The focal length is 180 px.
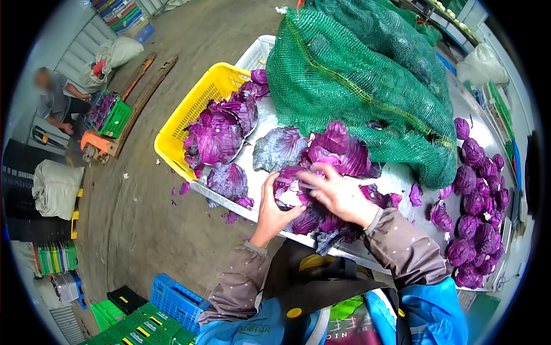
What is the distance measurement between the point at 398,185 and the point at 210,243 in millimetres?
1285

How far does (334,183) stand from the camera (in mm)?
300

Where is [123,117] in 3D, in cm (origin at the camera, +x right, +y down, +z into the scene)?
(-146.9, -59.6, 122.9)

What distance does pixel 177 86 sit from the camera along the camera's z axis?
1.43 meters

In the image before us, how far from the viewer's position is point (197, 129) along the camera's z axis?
18.25 inches

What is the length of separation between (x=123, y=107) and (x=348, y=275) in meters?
2.04

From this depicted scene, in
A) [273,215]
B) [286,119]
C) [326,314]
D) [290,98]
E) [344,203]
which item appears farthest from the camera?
[286,119]

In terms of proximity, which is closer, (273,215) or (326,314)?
(326,314)

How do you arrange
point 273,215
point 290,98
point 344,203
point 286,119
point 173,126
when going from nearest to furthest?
point 344,203
point 273,215
point 290,98
point 286,119
point 173,126

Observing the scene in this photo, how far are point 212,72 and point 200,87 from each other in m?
0.10

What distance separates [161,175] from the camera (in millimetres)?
1326

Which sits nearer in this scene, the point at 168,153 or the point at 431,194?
the point at 431,194

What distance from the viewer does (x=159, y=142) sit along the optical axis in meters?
0.76

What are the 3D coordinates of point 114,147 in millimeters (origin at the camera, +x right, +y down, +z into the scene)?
(-1651, -303, 1300)

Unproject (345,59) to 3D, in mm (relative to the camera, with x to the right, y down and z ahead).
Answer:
(159, -245, 283)

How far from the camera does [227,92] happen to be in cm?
100.1

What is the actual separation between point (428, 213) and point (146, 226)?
1.95 metres

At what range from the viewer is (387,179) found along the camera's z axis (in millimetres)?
434

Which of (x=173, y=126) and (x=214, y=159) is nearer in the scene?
(x=214, y=159)

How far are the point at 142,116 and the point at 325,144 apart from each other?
1822 mm

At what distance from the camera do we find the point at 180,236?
49.57 inches

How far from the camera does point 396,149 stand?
1.189 ft

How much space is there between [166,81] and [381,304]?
7.063ft
